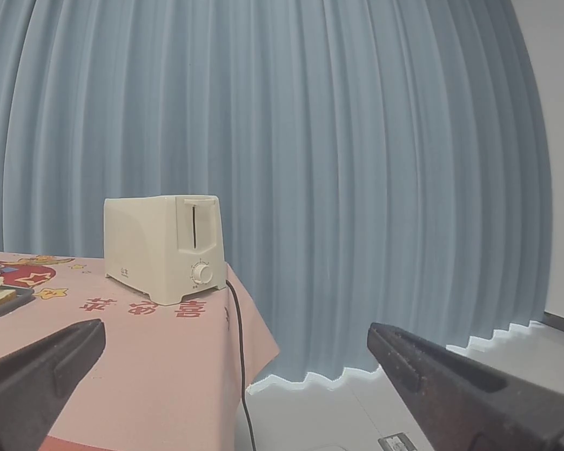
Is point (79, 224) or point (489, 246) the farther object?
point (489, 246)

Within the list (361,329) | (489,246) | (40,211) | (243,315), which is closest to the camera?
(243,315)

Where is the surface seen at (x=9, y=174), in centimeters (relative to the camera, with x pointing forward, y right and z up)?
(94.2, -128.8, 20.6)

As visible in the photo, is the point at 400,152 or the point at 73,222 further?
the point at 400,152

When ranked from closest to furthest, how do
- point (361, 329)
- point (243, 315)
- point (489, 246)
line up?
point (243, 315)
point (361, 329)
point (489, 246)

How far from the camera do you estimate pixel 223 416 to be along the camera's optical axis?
0.612 feet

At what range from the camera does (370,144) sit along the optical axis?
4.219ft

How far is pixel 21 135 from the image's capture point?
37.59 inches

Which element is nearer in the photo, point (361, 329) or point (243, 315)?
point (243, 315)

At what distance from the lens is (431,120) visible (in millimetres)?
1327

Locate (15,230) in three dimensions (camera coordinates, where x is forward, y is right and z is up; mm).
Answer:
(986, -1261, -65)

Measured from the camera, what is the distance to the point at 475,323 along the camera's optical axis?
58.89 inches

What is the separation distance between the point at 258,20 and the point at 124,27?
0.670 meters

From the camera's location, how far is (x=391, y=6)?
125.1cm

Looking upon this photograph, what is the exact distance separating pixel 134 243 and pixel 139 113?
0.940 metres

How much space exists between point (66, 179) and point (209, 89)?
0.811m

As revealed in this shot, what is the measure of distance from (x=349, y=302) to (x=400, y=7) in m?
1.599

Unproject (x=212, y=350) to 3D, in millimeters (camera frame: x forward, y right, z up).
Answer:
(276, -68, -131)

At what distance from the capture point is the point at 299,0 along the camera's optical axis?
1.172 meters

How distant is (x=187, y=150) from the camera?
1.139 m

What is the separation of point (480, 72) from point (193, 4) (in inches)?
65.42

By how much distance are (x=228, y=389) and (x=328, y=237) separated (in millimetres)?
1093

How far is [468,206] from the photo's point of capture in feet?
4.588
